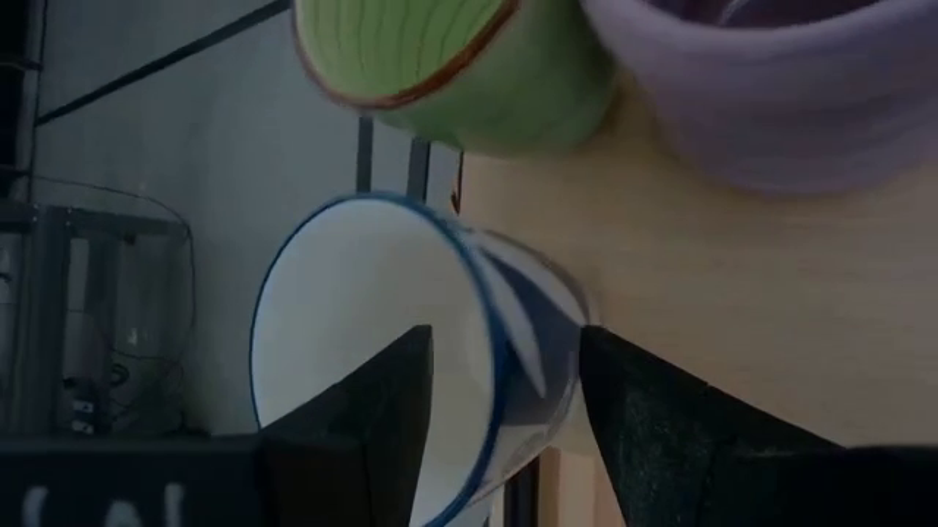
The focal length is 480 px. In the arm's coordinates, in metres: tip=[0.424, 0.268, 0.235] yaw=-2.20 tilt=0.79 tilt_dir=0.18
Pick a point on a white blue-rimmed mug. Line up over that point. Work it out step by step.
White blue-rimmed mug: pixel (383, 270)
Where the gripper would land: (516, 351)
Error right in the picture ≈ -0.041 m
Error up in the picture ≈ 0.022 m
Picture right, in the arm's axes = (cos(yaw), sin(yaw)) = (cos(-2.20), sin(-2.20)) = (-0.589, -0.808)
Picture up, in the arm's axes = (-sin(yaw), cos(yaw)) = (0.808, -0.589)
Move = error right * picture right + error up * picture up = -0.041 * (-0.589, -0.808) + 0.022 * (0.808, -0.589) = (0.042, 0.020) m
Target = tip + move = (0.424, 0.268) + (0.042, 0.020) = (0.466, 0.288) m
Distance to move = sqrt(0.042^2 + 0.020^2) = 0.047 m
Lined up to begin with (within 0.02 m)? 0.047 >= 0.02, so no
